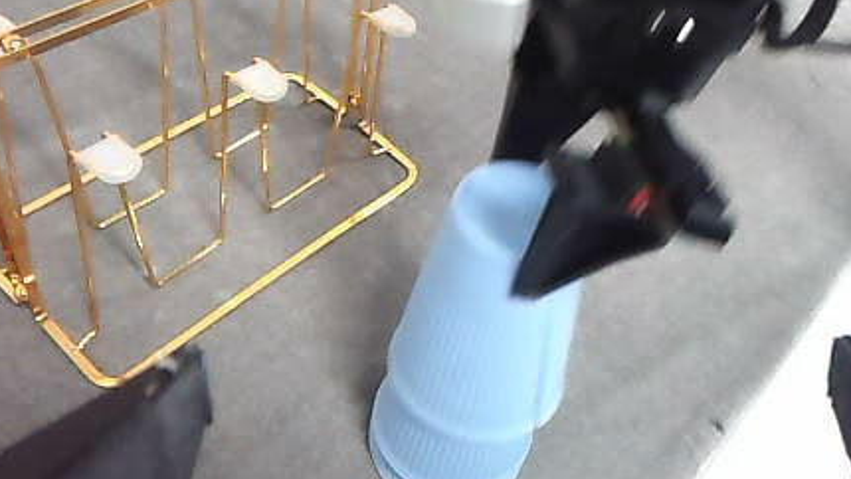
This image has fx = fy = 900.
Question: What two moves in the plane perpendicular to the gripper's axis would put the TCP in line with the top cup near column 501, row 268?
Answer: It's 0.9 centimeters left and 9.2 centimeters down in the gripper's frame.

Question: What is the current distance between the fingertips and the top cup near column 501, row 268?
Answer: I'd put it at 22.2 centimeters.

